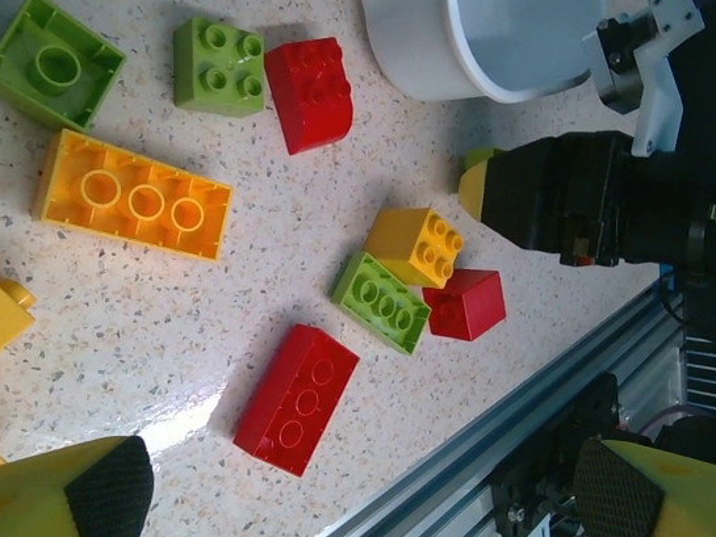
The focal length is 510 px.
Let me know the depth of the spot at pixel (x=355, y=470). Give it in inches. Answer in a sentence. The camera is separated from the spot at pixel (x=355, y=470) by 11.4 in.
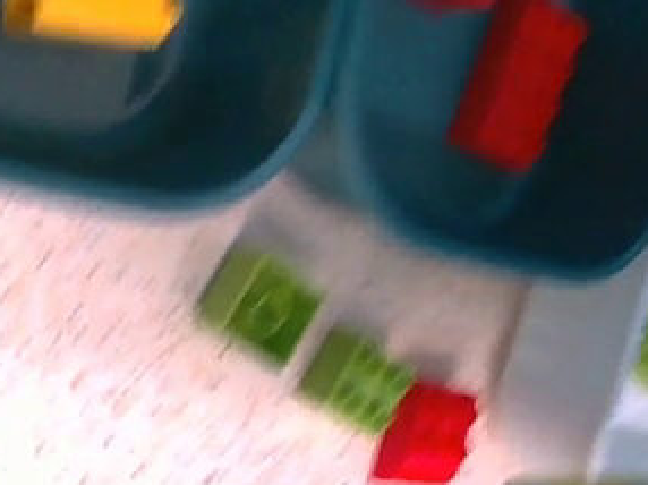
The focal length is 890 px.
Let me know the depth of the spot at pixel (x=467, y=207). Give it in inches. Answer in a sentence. The camera is separated from the spot at pixel (x=467, y=207) by 14.8 in.
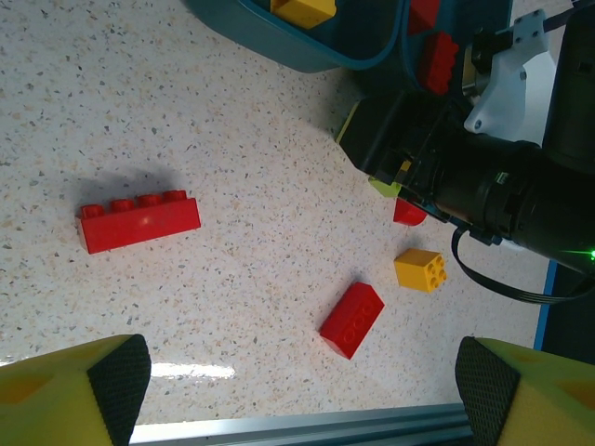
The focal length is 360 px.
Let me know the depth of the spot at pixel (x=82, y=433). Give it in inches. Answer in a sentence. The camera is separated from the spot at pixel (x=82, y=433) by 2.6 in.
